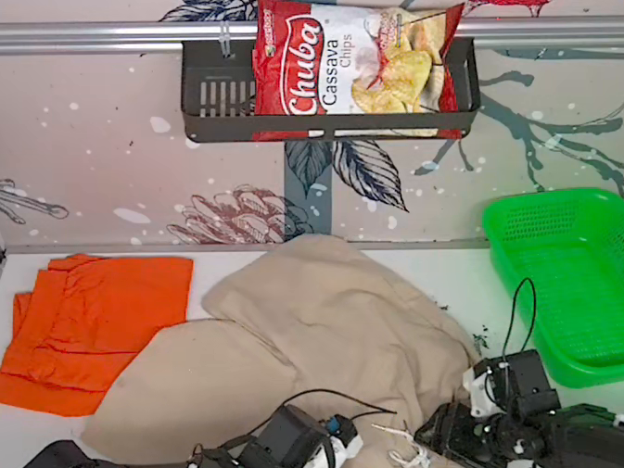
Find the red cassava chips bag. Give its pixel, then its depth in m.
(313, 57), 0.888 m
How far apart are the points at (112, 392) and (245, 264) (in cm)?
34.6
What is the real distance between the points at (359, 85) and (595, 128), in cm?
45.3
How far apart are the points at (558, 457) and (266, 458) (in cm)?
30.3
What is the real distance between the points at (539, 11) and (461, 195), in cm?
33.1
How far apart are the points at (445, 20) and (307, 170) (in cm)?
36.9
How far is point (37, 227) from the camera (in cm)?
124.0
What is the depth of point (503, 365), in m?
0.791
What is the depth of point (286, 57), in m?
0.889
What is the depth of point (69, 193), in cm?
119.0
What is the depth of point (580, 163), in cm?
115.5
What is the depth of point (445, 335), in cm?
106.7
